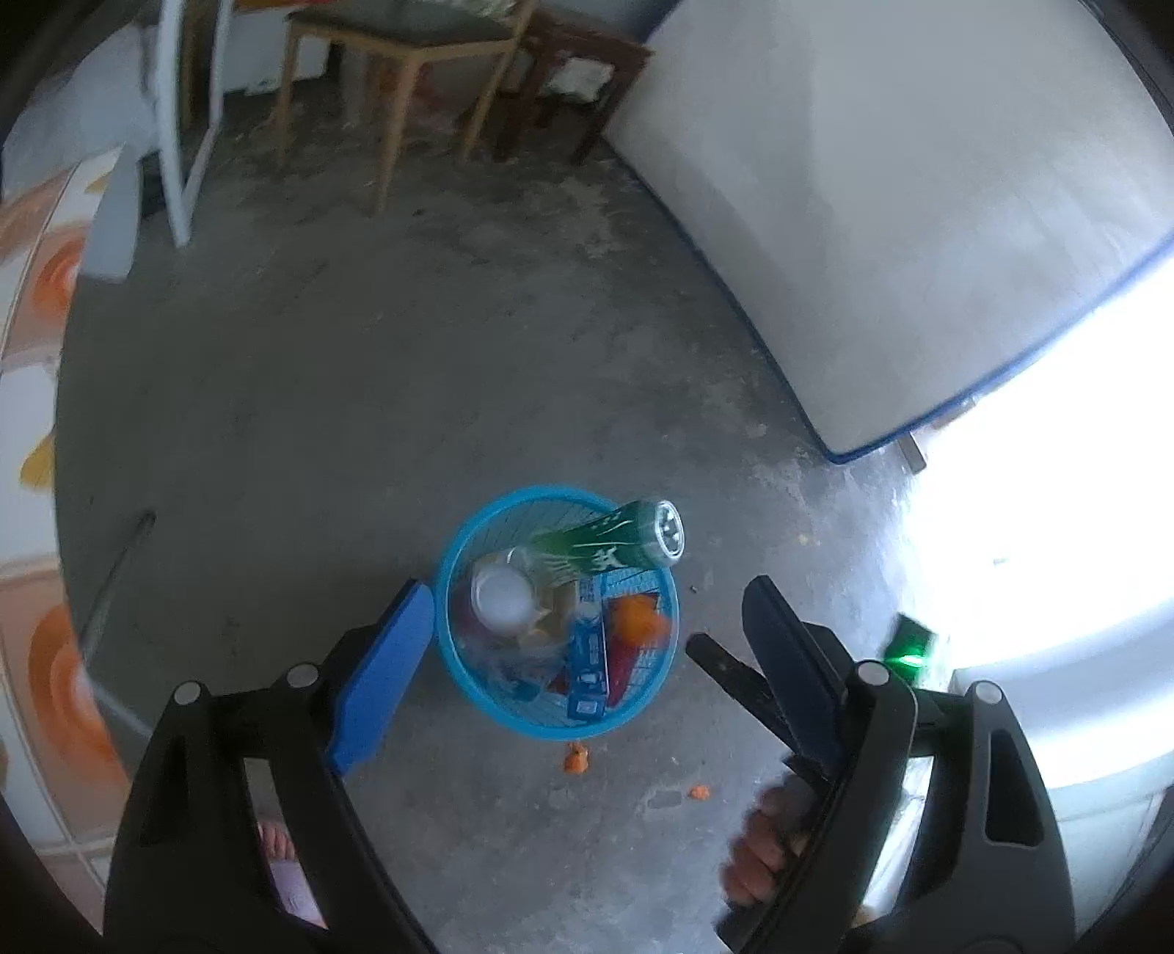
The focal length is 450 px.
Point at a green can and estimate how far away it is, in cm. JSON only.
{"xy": [618, 547], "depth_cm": 42.0}
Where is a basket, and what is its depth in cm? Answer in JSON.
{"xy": [468, 687], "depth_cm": 35.6}
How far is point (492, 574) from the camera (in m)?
0.46
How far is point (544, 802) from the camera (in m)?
0.50
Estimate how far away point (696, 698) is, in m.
0.66
